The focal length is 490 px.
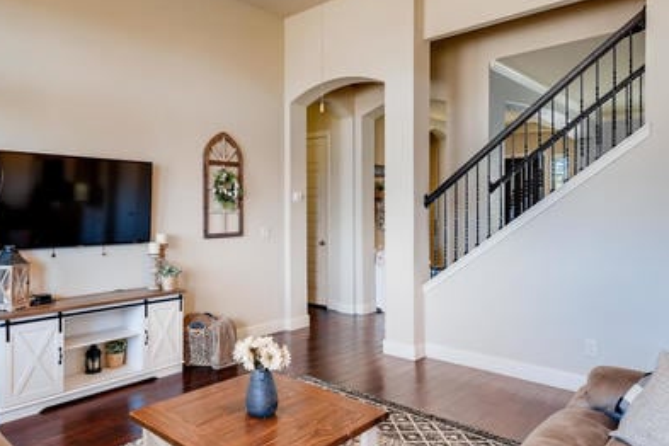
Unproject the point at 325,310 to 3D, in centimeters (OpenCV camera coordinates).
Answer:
(-15, 120, 676)

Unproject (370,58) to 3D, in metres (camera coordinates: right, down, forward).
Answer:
(0.33, -1.64, 4.87)

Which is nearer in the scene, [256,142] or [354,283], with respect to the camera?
[256,142]

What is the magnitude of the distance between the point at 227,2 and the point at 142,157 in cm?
193

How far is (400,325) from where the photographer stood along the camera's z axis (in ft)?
15.6

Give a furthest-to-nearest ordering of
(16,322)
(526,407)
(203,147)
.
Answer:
(203,147) > (526,407) > (16,322)

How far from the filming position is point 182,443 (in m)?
1.97

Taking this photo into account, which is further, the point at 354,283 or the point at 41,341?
the point at 354,283

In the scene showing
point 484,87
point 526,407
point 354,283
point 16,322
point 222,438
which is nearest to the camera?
point 222,438

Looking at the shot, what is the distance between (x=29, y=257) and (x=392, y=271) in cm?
318

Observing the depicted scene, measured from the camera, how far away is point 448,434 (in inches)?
124

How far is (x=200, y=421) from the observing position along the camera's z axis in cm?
218

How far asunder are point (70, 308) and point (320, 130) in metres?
4.36

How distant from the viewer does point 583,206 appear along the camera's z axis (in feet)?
13.0

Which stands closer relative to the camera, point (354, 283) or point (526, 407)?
point (526, 407)

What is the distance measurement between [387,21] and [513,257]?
2476 millimetres

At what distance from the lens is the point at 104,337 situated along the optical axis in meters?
3.67

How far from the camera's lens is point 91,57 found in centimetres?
377

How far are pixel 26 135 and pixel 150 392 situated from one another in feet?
7.17

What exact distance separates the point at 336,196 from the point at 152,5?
347 cm

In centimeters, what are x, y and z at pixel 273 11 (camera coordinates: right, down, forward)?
(-70, -235, 529)

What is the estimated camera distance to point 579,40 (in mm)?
4937

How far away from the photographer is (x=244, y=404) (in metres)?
2.39
